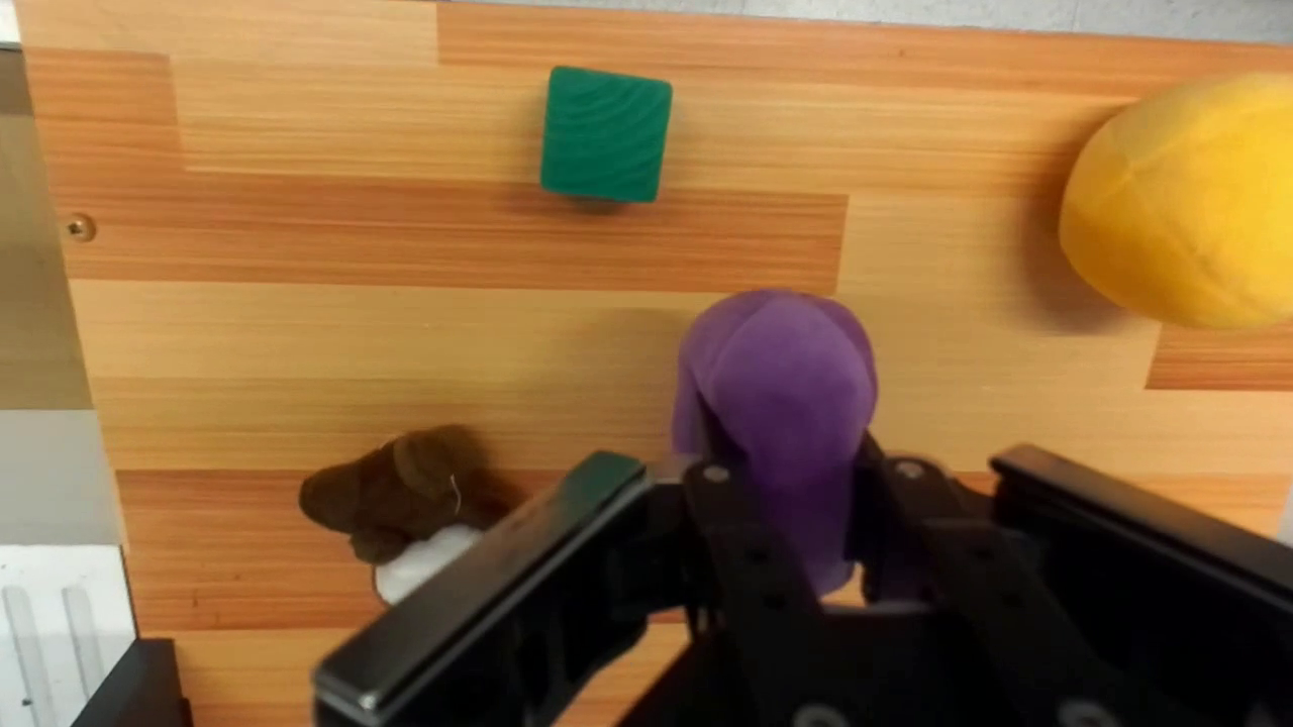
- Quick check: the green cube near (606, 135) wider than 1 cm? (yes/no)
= yes
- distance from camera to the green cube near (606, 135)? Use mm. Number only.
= 183
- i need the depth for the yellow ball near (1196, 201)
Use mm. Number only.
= 183
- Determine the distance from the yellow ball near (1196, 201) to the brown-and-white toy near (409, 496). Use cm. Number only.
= 22.4
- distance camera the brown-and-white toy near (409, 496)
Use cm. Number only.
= 22.1
